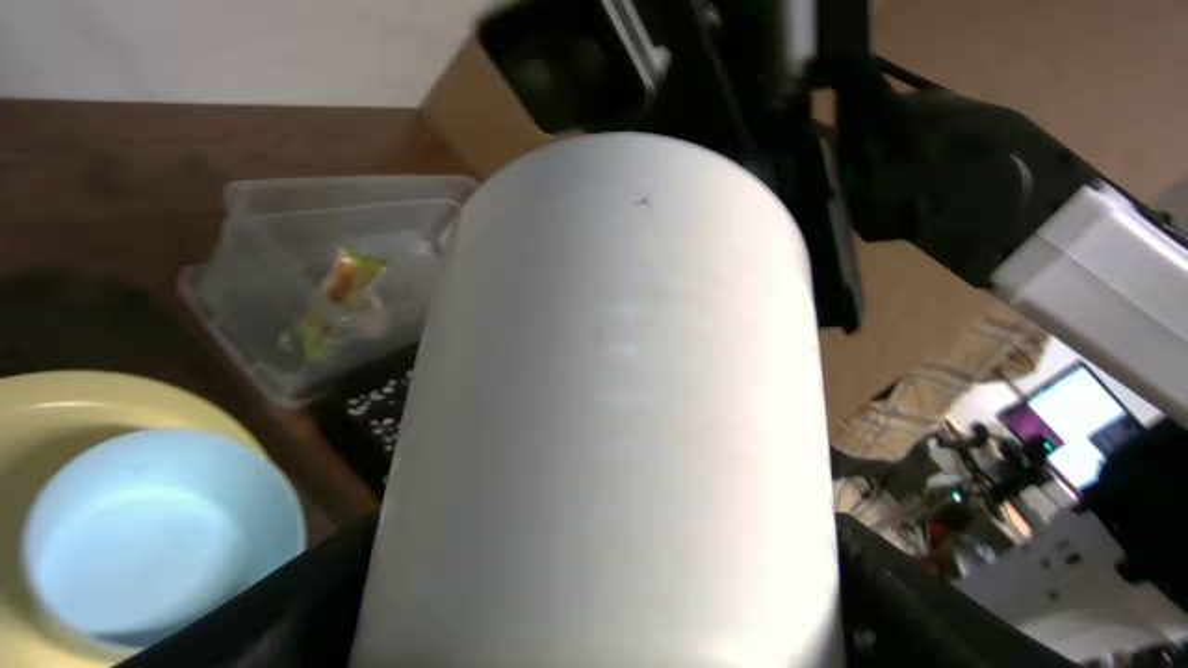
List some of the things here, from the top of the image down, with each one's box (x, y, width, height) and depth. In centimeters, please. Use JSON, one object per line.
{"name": "clear plastic container", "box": [178, 176, 295, 230], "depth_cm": 49.7}
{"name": "small candy packet", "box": [280, 245, 106, 117], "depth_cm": 51.7}
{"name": "yellow plate", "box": [0, 371, 264, 297], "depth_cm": 33.0}
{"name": "light blue bowl", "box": [22, 429, 282, 219], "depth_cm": 32.6}

